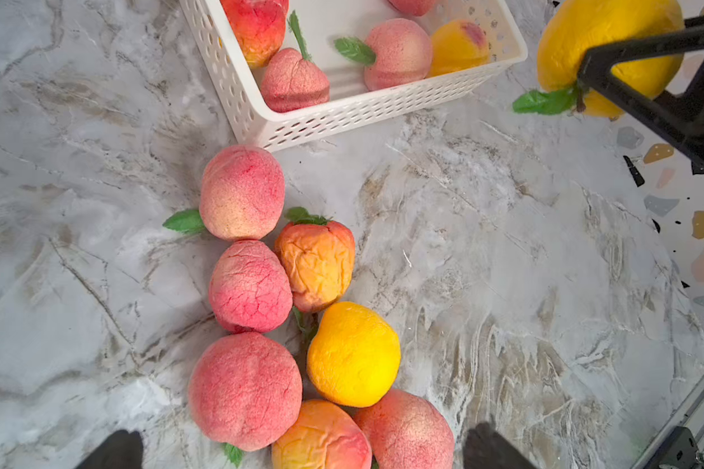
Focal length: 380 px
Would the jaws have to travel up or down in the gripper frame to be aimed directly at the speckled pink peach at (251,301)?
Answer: The gripper should go down.
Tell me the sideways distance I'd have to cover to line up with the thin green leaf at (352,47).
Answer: Maybe 0.050 m to the right.
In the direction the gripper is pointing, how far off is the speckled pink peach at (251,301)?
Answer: It's 0.139 m.
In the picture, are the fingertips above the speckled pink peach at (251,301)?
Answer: No.
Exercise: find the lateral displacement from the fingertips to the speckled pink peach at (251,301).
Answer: Probably 0.034 m to the left.
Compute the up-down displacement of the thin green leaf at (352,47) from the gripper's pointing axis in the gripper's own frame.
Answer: Should be 0.072 m up.
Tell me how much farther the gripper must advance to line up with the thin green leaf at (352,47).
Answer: It's 0.365 m.
